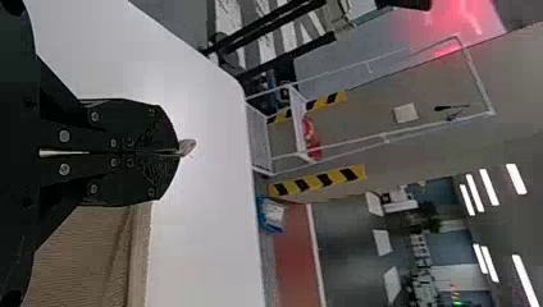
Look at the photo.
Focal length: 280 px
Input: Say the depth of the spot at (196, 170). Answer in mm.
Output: 469 millimeters.
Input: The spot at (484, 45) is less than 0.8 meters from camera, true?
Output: No.
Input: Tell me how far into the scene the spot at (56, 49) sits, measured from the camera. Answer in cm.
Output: 32.9 centimeters.
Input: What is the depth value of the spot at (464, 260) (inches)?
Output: 459.9 inches.
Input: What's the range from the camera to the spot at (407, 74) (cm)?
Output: 198.9 centimeters.
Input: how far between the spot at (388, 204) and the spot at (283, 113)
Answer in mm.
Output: 7144 millimeters.
